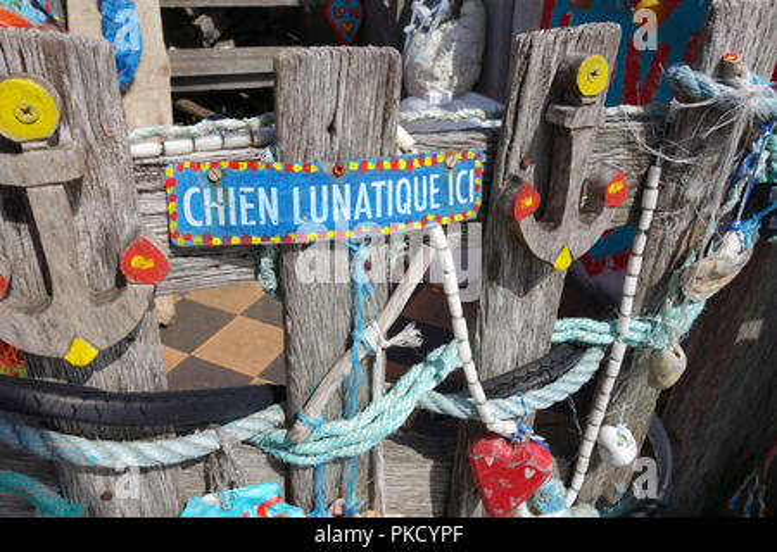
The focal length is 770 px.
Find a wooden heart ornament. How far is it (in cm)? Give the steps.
Position in the image: (508, 471)
Endpoints: (477, 483), (551, 456)
Apparent size = sqrt((551 - 477)**2 + (483 - 456)**2) = 79 px
Physical size ~ 7.5 cm
Distance from the camera = focal length * physical size / apparent size = 770 * 7.5 / 79 = 73.1 cm
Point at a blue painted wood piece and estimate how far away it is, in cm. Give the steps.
Position in the image: (318, 199)
Endpoints: (170, 209), (480, 188)
Apparent size = sqrt((480 - 170)**2 + (209 - 188)**2) = 311 px
Physical size ~ 23.3 cm
Distance from the camera = focal length * physical size / apparent size = 770 * 23.3 / 311 = 57.7 cm
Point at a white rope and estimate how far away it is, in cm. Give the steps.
Position in the image: (622, 332)
Endpoints: (570, 504), (656, 166)
Apparent size = sqrt((656 - 570)**2 + (504 - 166)**2) = 349 px
Physical size ~ 34.1 cm
Distance from the camera = focal length * physical size / apparent size = 770 * 34.1 / 349 = 75.2 cm
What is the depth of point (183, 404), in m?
0.636
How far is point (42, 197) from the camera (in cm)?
51.3
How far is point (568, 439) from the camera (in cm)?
83.6
